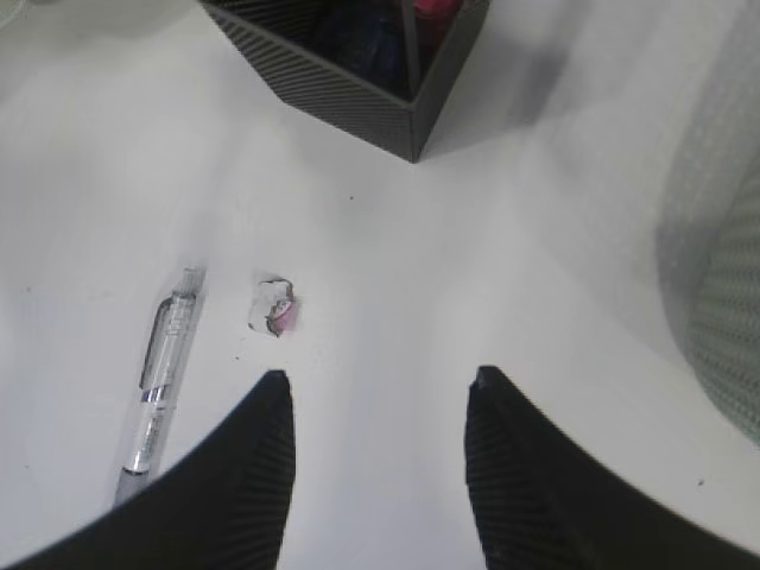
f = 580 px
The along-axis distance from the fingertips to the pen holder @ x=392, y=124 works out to 10.5 cm.
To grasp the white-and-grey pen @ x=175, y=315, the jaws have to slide left.
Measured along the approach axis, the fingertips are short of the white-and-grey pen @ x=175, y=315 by 13.5 cm.
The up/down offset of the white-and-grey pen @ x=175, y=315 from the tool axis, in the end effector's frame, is 5.9 cm down.
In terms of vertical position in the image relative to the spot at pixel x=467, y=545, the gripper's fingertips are further up.
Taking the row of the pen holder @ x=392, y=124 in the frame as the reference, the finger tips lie below it.
